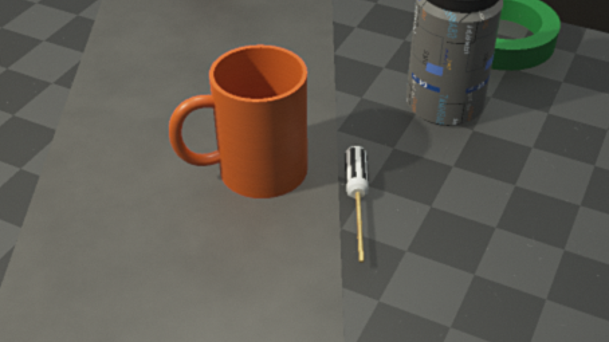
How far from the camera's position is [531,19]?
830 mm

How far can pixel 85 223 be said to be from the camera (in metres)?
0.63

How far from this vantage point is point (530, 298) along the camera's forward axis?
57.3cm

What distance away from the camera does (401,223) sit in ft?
2.07

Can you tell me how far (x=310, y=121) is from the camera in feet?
2.38

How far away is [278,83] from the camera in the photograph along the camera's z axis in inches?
26.00

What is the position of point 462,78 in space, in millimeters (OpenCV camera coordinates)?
(133, -77, 681)

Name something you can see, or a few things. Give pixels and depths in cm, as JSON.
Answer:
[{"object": "screwdriver", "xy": [357, 185], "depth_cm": 63.9}, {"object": "mug", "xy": [254, 126], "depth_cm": 60.4}, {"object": "jar", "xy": [454, 40], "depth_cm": 65.7}]

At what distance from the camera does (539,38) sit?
2.567ft

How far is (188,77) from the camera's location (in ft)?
2.55

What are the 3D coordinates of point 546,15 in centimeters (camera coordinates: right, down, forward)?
(24.3, -15.6, 81.3)
